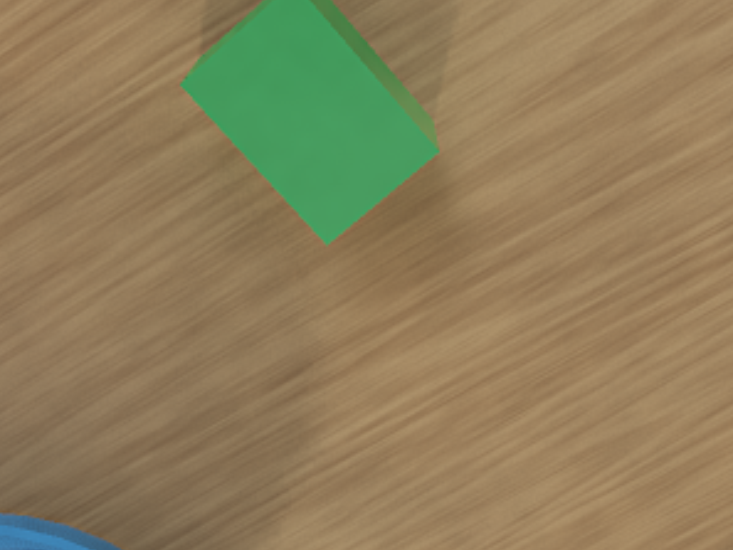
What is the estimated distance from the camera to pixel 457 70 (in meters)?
0.372

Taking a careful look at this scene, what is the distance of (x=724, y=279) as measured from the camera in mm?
391

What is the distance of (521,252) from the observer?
389mm

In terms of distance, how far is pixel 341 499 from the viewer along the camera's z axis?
1.361 feet

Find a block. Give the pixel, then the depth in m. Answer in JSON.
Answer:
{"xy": [312, 107], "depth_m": 0.337}

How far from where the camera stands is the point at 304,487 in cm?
41.4

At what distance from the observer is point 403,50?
1.217 ft
